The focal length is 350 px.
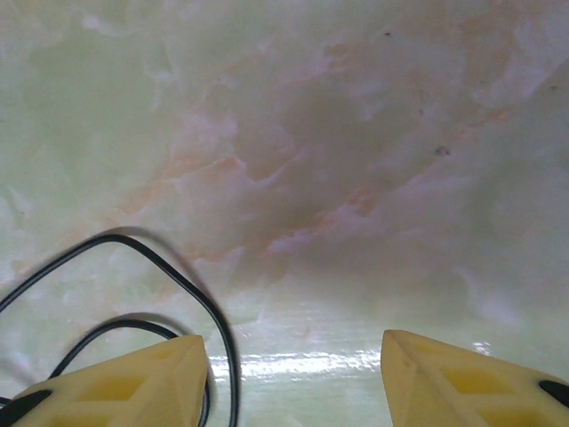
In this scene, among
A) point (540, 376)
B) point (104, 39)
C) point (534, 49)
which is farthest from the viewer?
point (104, 39)

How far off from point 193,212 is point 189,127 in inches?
1.23

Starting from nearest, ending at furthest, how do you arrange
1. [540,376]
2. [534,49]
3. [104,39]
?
[540,376]
[534,49]
[104,39]

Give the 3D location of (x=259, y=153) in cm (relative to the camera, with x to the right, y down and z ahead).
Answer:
(-1.0, -2.2, 12.4)

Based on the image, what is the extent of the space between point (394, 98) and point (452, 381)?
0.278 feet

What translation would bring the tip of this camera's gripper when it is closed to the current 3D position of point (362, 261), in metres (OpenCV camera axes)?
(0.025, -0.020, 0.030)

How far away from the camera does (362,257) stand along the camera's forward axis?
12.2 centimetres

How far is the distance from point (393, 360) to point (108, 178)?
4.71 inches

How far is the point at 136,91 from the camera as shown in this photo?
12.9 cm

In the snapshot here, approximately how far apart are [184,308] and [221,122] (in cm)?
7.3

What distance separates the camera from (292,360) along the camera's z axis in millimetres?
131

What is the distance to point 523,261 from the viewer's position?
0.114 metres

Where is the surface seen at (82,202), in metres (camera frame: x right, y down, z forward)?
(-0.082, -0.005, 0.138)

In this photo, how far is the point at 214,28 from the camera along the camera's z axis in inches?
4.77

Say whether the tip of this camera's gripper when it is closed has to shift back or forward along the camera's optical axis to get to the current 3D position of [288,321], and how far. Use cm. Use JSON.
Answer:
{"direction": "forward", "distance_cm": 3.7}

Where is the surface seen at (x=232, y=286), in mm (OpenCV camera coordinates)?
(-21, 28, 132)

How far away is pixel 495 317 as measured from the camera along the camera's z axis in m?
0.117

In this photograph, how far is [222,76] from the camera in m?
0.123

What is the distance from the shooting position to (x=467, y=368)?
7.0cm

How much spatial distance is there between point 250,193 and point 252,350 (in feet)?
0.198

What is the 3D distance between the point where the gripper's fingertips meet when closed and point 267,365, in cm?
4.7

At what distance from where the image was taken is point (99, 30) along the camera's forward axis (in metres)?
0.128

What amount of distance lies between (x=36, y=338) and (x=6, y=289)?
25 mm

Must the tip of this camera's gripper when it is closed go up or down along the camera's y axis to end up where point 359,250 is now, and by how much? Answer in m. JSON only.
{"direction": "up", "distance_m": 0.024}

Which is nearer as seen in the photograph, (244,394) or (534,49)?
(534,49)

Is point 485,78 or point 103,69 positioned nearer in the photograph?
point 485,78
